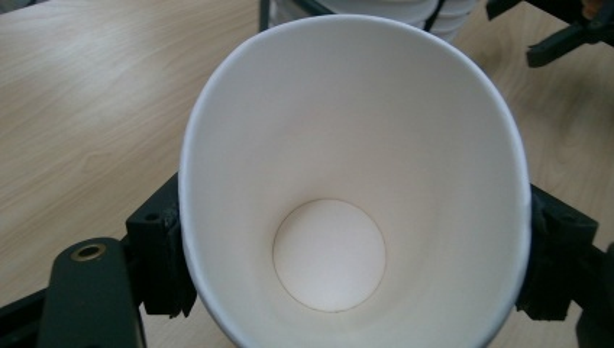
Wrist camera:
Input: Say the depth of the surface at 22,112. I need it in inches. Digits only.
Output: 9.0
Input: I need the depth offset of the surface at 281,245 relative to the surface at 552,242, please. I need it in inches. Digits only.
Output: 3.5
Input: How far away does the surface at 128,122 sit from the point where this was shot? I need it in inches. Digits only.
Output: 9.5
Input: So is the surface at 83,142 further from the camera than 5.4 inches, would you say?
Output: yep
Input: How far away from the viewer does the surface at 18,71 sit? I need it in inches. Digits only.
Output: 9.8
Input: distance camera the surface at 168,142
I need it in inches. Digits only.
Output: 9.3
